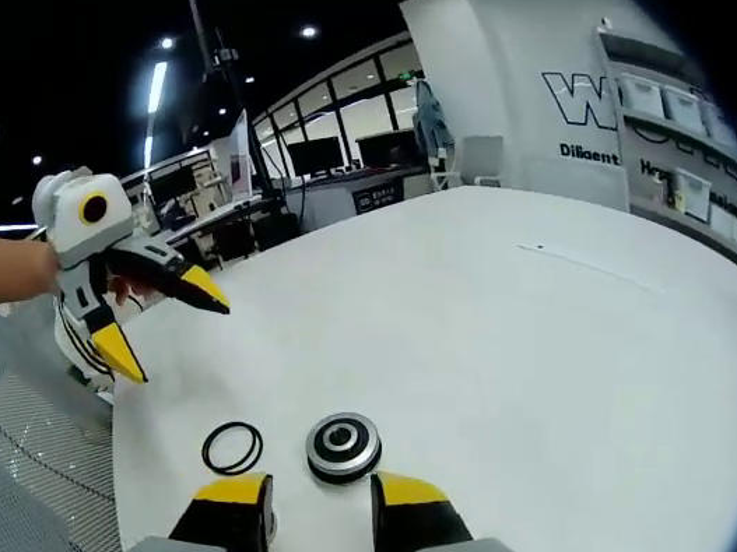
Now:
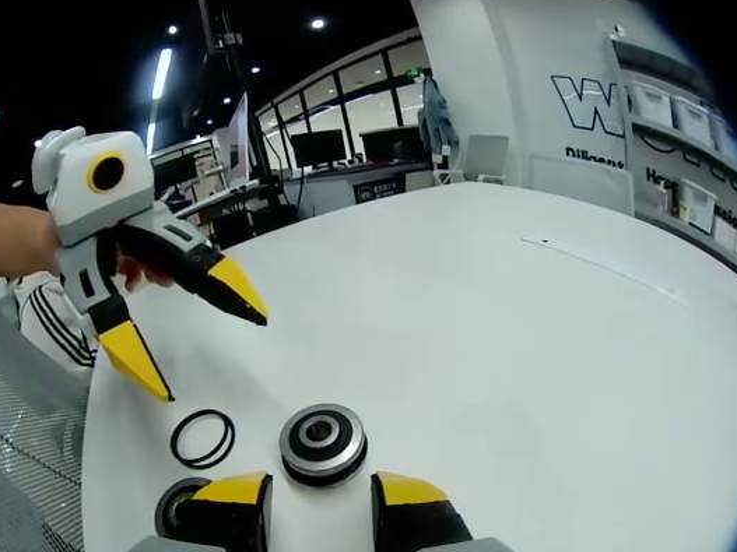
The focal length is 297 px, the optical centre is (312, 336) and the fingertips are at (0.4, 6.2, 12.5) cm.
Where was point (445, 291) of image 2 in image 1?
[444, 303]
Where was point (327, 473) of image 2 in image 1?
[347, 472]
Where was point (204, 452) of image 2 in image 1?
[235, 460]
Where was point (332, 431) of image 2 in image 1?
[351, 436]
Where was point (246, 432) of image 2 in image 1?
[273, 440]
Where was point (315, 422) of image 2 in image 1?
[336, 429]
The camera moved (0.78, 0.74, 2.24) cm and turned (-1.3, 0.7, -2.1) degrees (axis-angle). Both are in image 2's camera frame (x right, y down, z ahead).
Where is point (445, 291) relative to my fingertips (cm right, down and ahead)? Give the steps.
In image 1: (444, 303)
Lens distortion: too large to triangulate
Depth by eye ≈ 25.8 cm
Right of the camera ≈ 12.5 cm
Down from the camera ≈ -4.2 cm
Offset = (right, down, depth) - fingertips = (12.5, -4.2, 25.8) - (0.4, 6.2, 12.5) = (12.1, -10.4, 13.3) cm
Is that point where the fingertips would close? no
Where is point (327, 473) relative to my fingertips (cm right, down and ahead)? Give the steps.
In image 1: (347, 472)
Lens distortion: too large to triangulate
Depth by eye ≈ 12.3 cm
Right of the camera ≈ 0.7 cm
Down from the camera ≈ 6.2 cm
Offset = (right, down, depth) - fingertips = (0.7, 6.2, 12.3) - (0.4, 6.2, 12.5) = (0.3, 0.0, -0.2) cm
Is that point where the fingertips would close? yes
